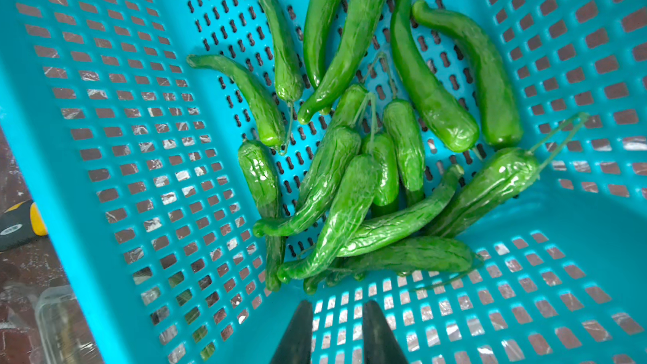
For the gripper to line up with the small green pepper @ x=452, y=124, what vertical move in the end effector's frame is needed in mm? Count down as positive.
-41
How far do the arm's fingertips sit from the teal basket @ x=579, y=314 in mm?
107
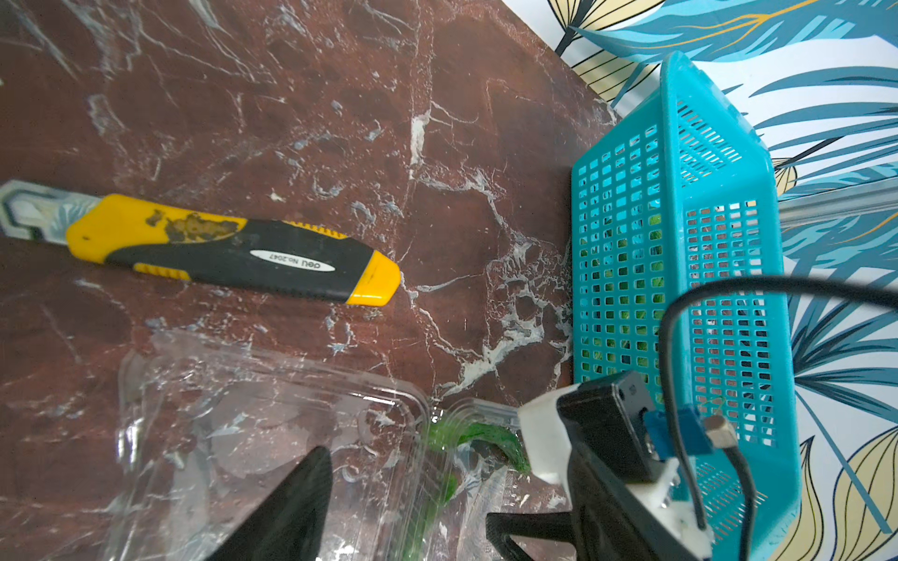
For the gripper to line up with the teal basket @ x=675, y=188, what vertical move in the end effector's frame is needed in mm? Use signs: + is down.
-44
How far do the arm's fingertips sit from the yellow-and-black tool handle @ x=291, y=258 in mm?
115
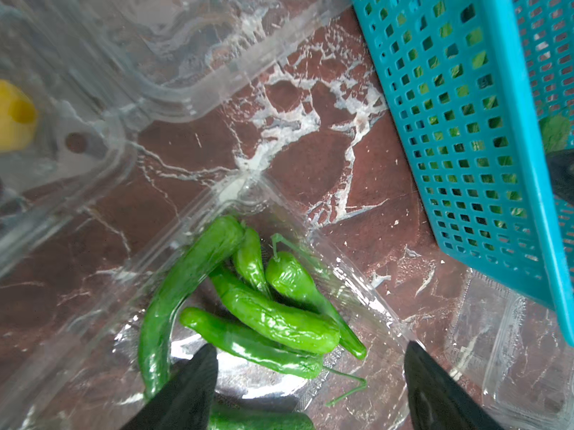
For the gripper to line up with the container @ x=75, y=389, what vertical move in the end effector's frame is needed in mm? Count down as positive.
45
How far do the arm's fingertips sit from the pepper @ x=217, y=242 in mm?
70
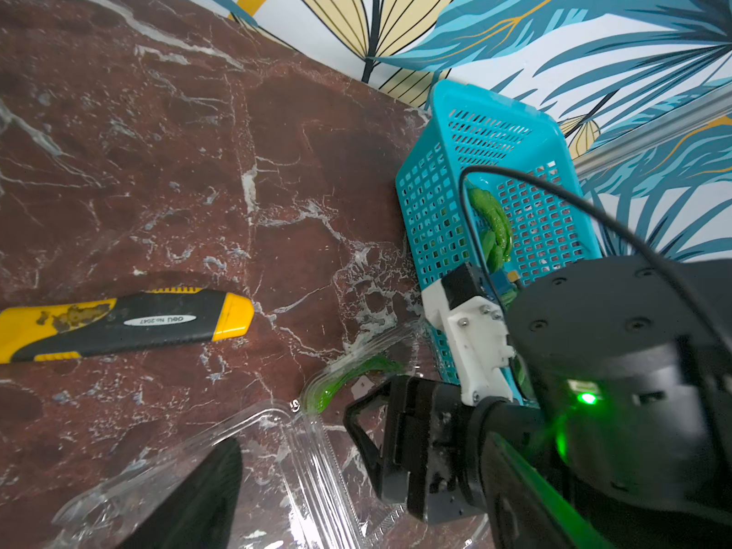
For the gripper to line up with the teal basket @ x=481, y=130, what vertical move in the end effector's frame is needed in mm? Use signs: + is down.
-66
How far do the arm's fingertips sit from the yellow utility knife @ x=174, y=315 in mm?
160
